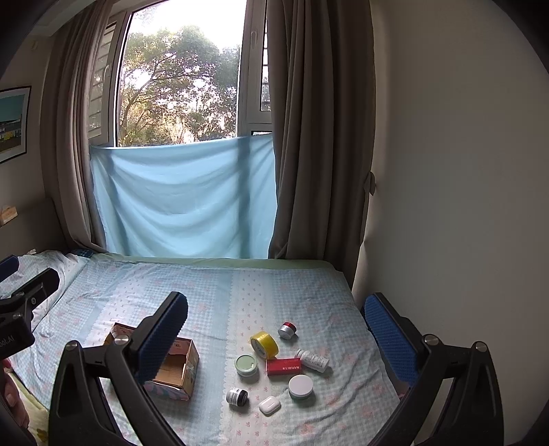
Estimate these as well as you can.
(1) Is distance camera to the yellow tape roll at x=264, y=344 smaller than 30 centimetres?
Solution: no
(2) Is distance camera to the red box at x=284, y=366 smaller than 20 centimetres?
Solution: no
(3) Is distance camera to the white earbud case at x=269, y=405 smaller than 20 centimetres?
Solution: no
(4) Is distance camera to the red-capped silver jar at x=287, y=329 smaller than 30 centimetres?
Solution: no
(5) Is distance camera to the small black jar at x=237, y=396 smaller than 100 centimetres?
Solution: yes
(6) Is distance camera to the white bottle at x=313, y=359 smaller than 70 centimetres?
Solution: yes
(7) Tell me: pixel x=165, y=343 or the white-lidded green jar at x=300, y=386, which is nearer the camera?
Solution: pixel x=165, y=343
